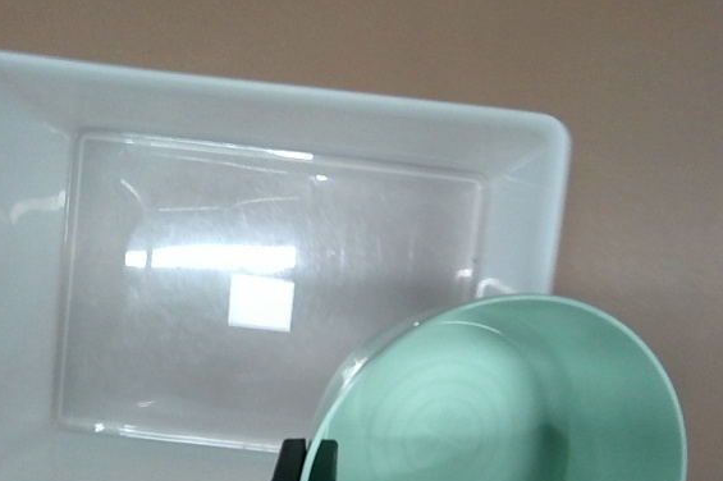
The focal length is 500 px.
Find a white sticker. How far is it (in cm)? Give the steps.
Location: (261, 302)
Opposite edges: (229, 300), (292, 306)
Size in pixels = sqrt((292 - 229)^2 + (306 - 300)^2) = 63 px
True size: about 4.5 cm
Distance from the camera = focal length * true size / size in pixels = 500 * 4.5 / 63 = 35.7 cm
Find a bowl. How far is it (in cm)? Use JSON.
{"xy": [527, 436], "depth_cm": 19.7}
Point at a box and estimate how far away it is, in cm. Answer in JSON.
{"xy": [3, 244], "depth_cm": 29.2}
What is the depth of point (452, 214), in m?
0.356
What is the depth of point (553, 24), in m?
0.350
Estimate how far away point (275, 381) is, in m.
0.362
